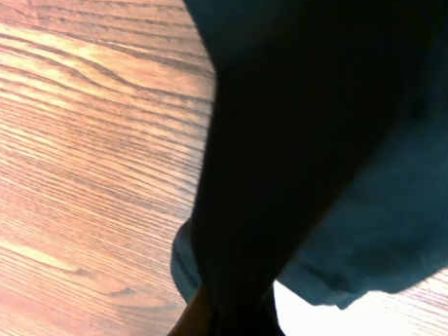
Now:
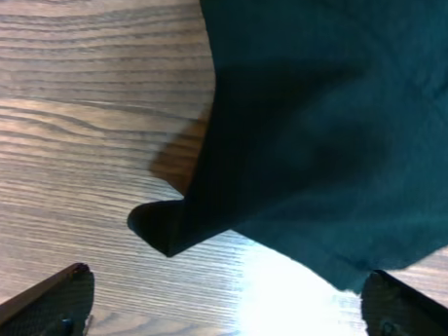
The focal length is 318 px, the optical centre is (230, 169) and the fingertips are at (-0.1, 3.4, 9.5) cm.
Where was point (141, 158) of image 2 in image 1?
[178, 129]
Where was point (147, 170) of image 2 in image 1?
[183, 146]
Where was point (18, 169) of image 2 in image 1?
[35, 118]
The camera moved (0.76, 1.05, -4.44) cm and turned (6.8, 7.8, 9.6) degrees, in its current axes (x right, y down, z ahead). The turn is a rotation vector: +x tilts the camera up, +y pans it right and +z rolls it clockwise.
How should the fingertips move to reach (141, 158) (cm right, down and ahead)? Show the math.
In image 1: (178, 129)
Lens distortion: small
Corrected for the turn = (178, 129) rotated by (-6.8, -7.8, -9.6) degrees = (130, 179)
Parallax in y = 179 - 158 = 21 px
Pixels from centre = 179 - 169 = 10 px
Depth = (focal length * move down - pixels from centre * move ahead) / parallax = (318 * 1.05 - 10 * (-4.44)) / 21 = (333.9 - (-44.4)) / 21 = 378.3 / 21 = 18.0 cm
Right of the camera = (x - centre x) * depth / focal length = (141 - 230) * 18.0 / 318 = -5.0 cm
Down from the camera = (y - centre y) * depth / focal length = (158 - 169) * 18.0 / 318 = -0.6 cm
From the fingertips = (right, down, depth) - fingertips = (-5.0, -0.6, 18.0) - (-0.1, 3.4, 9.5) = (-4.9, -4.0, 8.5) cm
Between the fingers? no
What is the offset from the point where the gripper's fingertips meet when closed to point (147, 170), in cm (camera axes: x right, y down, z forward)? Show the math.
In image 1: (183, 146)
Lens distortion: small
Corrected for the turn = (183, 146) rotated by (-6.8, -7.8, -9.6) degrees = (138, 196)
Parallax in y = 196 - 170 = 26 px
Pixels from centre = 196 - 169 = 27 px
Depth = (focal length * move down - pixels from centre * move ahead) / parallax = (318 * 1.05 - 27 * (-4.44)) / 26 = (333.9 - (-119.88)) / 26 = 453.78 / 26 = 17.5 cm
Right of the camera = (x - centre x) * depth / focal length = (147 - 230) * 17.5 / 318 = -4.6 cm
Down from the camera = (y - centre y) * depth / focal length = (170 - 169) * 17.5 / 318 = 0.1 cm
From the fingertips = (right, down, depth) - fingertips = (-4.6, 0.1, 17.5) - (-0.1, 3.4, 9.5) = (-4.5, -3.3, 8.0) cm
Between the fingers? no
